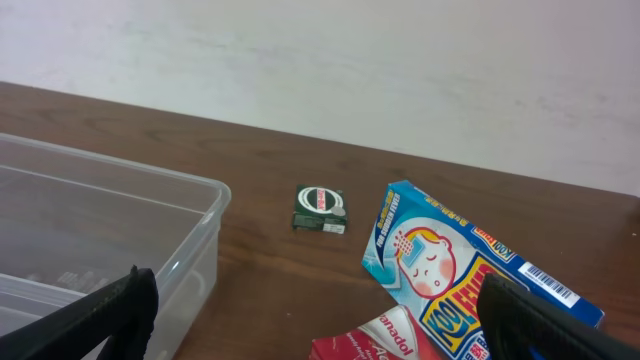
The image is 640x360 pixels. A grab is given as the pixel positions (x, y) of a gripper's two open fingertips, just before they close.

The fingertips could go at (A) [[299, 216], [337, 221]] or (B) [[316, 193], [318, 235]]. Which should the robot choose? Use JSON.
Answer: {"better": "B", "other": "too_narrow"}

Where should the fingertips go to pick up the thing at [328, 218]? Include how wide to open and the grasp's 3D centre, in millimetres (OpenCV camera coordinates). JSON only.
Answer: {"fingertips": [[285, 208], [351, 216]], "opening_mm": 83, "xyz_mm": [2, 42, 403]}

